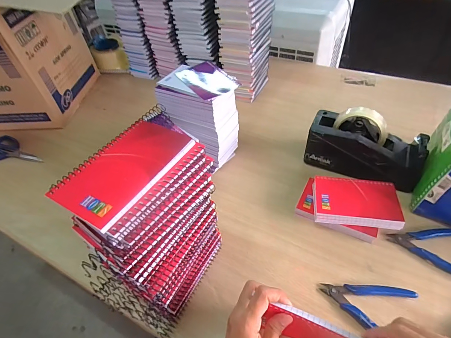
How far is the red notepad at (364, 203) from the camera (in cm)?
44.1
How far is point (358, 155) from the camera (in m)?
0.466
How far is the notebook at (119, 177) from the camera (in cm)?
27.9
